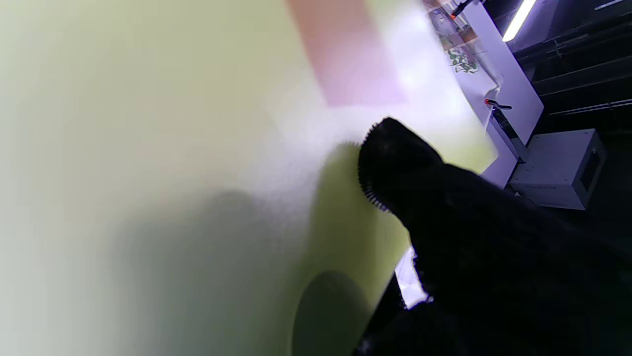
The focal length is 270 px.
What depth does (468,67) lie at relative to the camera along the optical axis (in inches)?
41.77

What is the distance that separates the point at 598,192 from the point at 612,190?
0.06 meters

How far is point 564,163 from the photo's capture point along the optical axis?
1.79m

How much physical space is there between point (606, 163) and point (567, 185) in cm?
38.8

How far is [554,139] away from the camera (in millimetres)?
1968

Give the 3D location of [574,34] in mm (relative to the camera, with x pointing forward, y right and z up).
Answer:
(2287, 2303, 1270)

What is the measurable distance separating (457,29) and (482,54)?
150 millimetres

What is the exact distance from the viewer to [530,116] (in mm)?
2117

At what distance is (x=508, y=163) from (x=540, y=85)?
916 mm

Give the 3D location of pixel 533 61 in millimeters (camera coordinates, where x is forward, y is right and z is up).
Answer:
(2721, 2291, 1229)

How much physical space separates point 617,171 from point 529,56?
1675 mm

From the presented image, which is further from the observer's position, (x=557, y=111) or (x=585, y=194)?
(x=557, y=111)

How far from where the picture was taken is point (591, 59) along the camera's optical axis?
2.10 meters

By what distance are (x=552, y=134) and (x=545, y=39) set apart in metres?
1.45

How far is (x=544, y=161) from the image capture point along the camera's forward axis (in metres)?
1.92

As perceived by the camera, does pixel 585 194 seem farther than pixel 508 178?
No

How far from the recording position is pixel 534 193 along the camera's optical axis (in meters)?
1.90

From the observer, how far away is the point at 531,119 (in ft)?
6.98

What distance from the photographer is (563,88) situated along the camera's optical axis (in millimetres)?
2099

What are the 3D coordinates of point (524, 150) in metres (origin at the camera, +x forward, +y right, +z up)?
(2.082, 1.672, 0.244)
